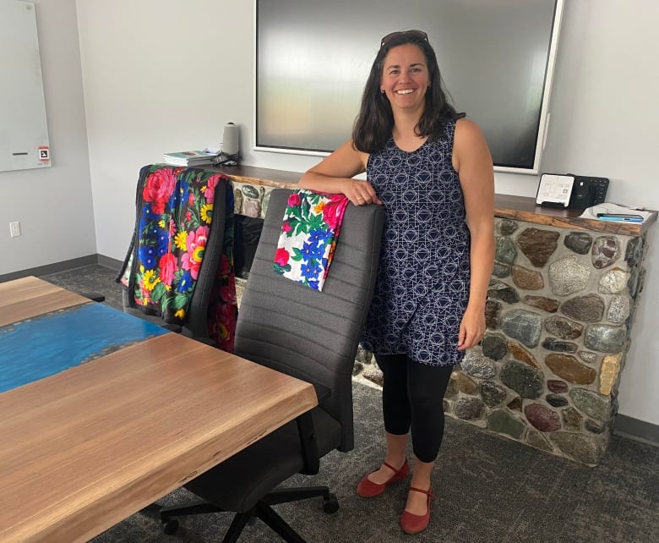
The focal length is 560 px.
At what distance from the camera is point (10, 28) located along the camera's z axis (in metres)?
3.78

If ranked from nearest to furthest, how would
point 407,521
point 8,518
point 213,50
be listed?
point 8,518
point 407,521
point 213,50

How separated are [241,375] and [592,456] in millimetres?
1661

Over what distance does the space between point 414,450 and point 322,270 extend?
2.45ft

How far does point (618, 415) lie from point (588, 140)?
121 cm

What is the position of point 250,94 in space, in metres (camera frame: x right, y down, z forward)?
(-0.46, -1.04, 3.30)

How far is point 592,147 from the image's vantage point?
2.28 meters

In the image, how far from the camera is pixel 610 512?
2.01 metres

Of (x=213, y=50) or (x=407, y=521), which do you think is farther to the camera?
(x=213, y=50)

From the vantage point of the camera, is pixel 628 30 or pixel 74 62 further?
pixel 74 62

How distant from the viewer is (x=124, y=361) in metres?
1.36

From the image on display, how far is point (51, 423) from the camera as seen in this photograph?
109 centimetres

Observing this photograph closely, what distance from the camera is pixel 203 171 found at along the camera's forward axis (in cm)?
203

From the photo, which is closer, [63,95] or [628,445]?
[628,445]

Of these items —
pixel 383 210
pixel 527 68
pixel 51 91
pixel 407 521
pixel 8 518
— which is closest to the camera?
pixel 8 518

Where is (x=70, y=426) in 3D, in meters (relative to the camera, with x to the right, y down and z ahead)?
(-0.50, 0.30, 1.08)

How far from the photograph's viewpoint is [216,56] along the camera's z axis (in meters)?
3.40

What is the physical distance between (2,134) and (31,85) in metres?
0.41

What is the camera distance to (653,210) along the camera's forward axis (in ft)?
7.20

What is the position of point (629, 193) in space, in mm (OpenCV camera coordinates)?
(1186, -310, 2232)

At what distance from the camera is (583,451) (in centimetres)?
228

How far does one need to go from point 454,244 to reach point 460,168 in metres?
0.22

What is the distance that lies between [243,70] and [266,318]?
2.10 metres
